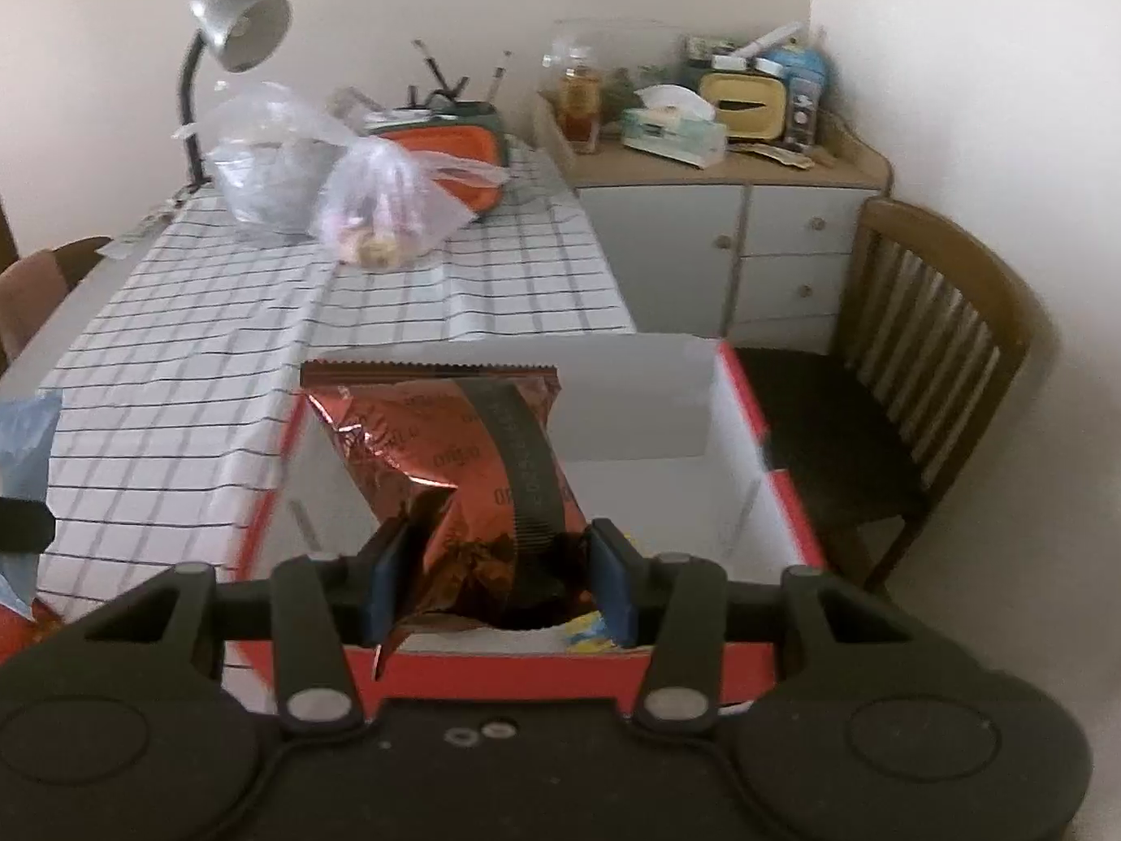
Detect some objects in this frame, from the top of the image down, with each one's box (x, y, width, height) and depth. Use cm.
1. plastic bottle: [557, 46, 45, 108], 89.7 cm
2. yellow box: [699, 72, 88, 69], 93.9 cm
3. clear plastic bag: [177, 82, 179, 154], 72.8 cm
4. white wooden cabinet: [536, 103, 355, 249], 94.3 cm
5. tissue box: [621, 108, 106, 61], 88.9 cm
6. orange container: [381, 124, 122, 91], 70.9 cm
7. clear plastic bag: [311, 137, 198, 132], 66.1 cm
8. wooden chair: [738, 199, 293, 389], 78.7 cm
9. red and white box: [235, 335, 588, 375], 42.9 cm

